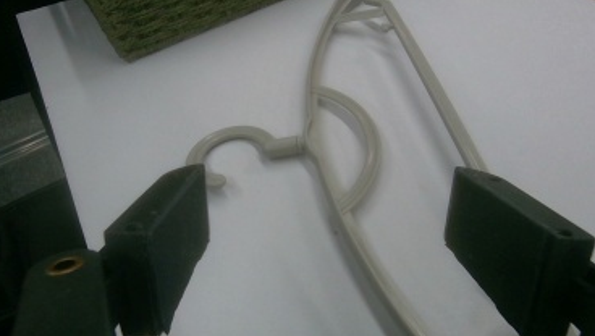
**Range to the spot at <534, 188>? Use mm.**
Roughly 222mm from the viewpoint.

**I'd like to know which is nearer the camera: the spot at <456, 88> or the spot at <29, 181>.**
The closer one is the spot at <456, 88>.

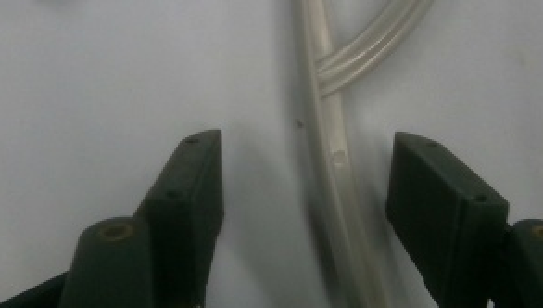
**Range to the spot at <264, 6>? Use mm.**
Roughly 116mm from the viewpoint.

